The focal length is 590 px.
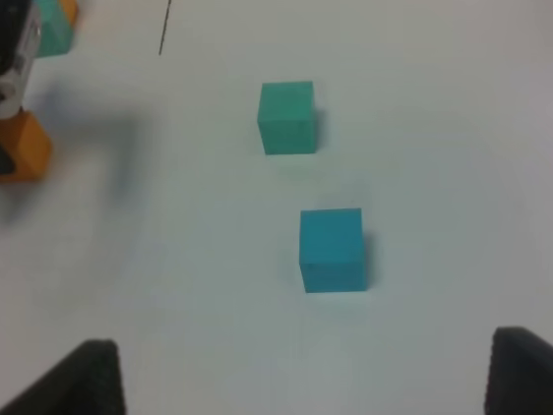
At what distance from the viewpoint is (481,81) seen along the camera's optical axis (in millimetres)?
488

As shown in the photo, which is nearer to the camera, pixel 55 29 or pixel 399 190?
pixel 399 190

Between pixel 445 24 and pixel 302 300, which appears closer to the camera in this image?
pixel 302 300

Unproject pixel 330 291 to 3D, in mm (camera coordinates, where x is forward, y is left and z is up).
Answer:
(376, -34, -54)

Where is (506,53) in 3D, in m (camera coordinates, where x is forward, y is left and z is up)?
(0.506, -0.193, 0.129)

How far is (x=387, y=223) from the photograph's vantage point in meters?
0.406

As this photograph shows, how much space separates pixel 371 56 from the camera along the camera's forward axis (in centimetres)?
52.2

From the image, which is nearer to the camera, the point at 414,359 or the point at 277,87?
the point at 414,359

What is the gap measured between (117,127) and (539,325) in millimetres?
347

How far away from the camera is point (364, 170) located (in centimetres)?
43.9

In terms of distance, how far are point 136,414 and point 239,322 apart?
8.0 centimetres

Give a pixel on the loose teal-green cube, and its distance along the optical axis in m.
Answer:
(287, 117), 0.425 m

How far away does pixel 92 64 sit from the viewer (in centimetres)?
55.1

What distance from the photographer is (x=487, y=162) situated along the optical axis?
0.432m

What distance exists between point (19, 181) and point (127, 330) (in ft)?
0.560

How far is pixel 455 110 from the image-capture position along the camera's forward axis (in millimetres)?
470

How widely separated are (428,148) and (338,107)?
0.082m

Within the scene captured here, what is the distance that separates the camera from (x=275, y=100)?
17.22 inches
